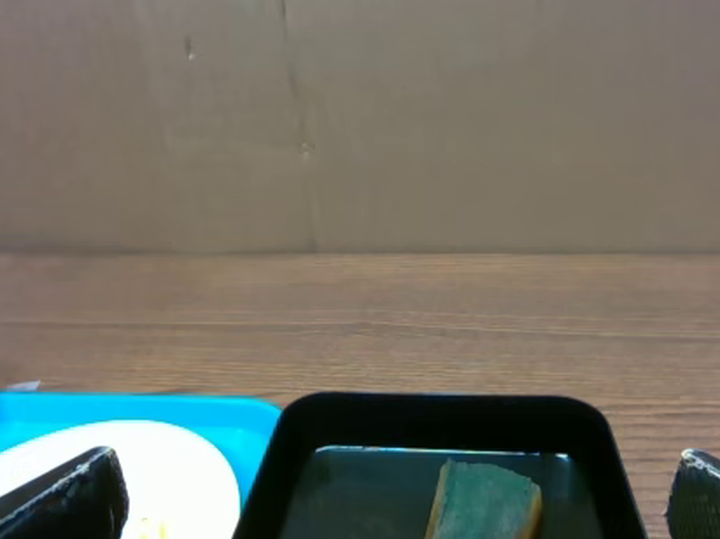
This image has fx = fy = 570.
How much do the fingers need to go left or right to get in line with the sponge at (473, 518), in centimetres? 3.8 centimetres to the right
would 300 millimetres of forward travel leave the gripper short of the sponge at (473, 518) no
